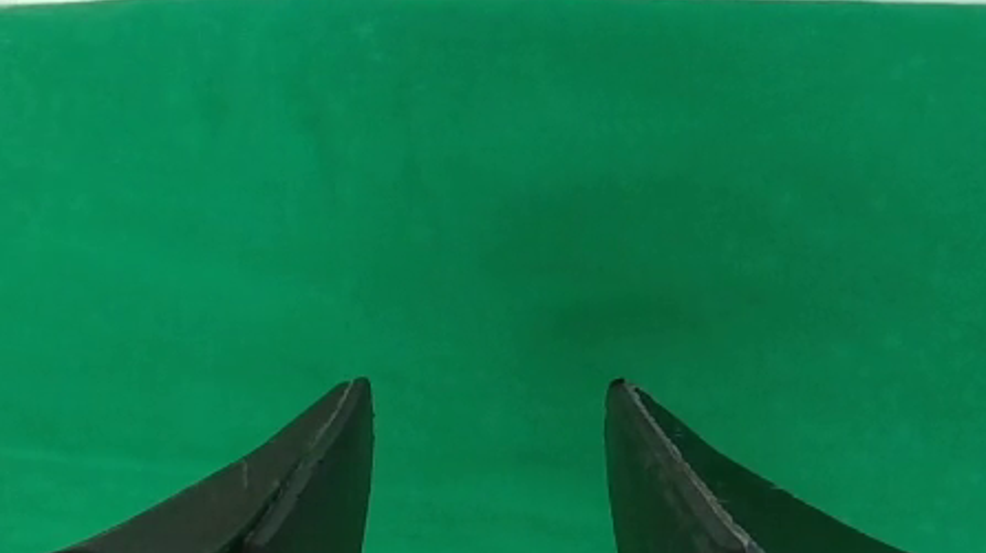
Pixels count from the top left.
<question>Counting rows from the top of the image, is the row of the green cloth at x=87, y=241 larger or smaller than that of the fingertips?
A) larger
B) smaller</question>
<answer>B) smaller</answer>
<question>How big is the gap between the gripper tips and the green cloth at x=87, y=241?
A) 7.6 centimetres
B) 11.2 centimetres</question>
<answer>B) 11.2 centimetres</answer>
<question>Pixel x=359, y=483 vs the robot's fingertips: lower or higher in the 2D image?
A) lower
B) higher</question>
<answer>A) lower</answer>
